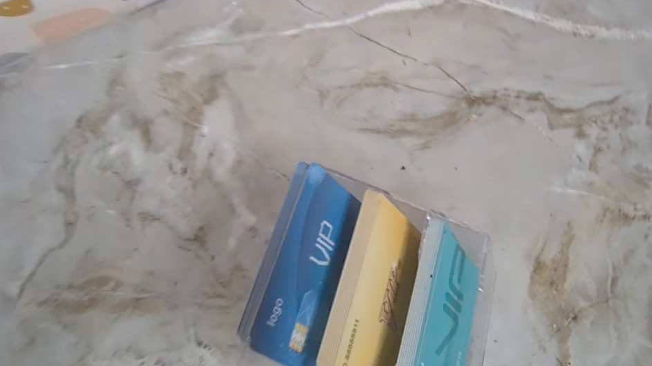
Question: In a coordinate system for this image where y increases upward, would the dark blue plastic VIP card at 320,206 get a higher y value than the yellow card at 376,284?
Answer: yes

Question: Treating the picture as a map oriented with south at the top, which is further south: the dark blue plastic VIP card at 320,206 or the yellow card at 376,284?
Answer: the dark blue plastic VIP card

